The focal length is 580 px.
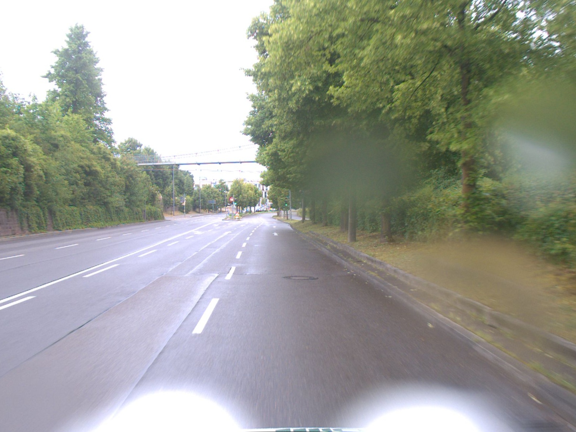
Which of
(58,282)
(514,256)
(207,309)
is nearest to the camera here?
(207,309)

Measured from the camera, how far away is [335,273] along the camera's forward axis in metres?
14.6

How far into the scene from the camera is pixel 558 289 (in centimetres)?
782

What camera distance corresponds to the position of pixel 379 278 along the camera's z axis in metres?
12.5

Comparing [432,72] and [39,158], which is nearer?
[432,72]

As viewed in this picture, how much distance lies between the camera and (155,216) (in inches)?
2803

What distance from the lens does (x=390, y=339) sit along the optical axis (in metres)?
7.16

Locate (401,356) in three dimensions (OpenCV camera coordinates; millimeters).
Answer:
(1255, 1477, 6412)

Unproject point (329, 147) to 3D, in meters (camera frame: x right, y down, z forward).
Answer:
(2.05, -3.27, 28.91)

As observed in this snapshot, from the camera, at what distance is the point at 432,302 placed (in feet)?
29.3

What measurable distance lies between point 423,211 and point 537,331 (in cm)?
1100

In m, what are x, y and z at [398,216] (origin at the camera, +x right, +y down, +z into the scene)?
(3.79, 0.02, 19.87)

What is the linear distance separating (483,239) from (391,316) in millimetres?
3492

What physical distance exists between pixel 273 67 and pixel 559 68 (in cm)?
598

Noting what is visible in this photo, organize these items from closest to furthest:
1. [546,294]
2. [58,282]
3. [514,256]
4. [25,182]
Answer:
[546,294]
[514,256]
[58,282]
[25,182]

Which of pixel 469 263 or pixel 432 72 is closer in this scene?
pixel 469 263

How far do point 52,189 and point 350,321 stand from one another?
29.2 meters

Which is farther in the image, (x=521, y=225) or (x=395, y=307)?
(x=521, y=225)

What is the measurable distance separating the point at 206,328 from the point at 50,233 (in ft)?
87.0

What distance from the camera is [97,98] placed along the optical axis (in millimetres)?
71546

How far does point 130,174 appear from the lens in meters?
55.8

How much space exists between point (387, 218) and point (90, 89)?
176 feet

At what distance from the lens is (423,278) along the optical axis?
10.7 meters
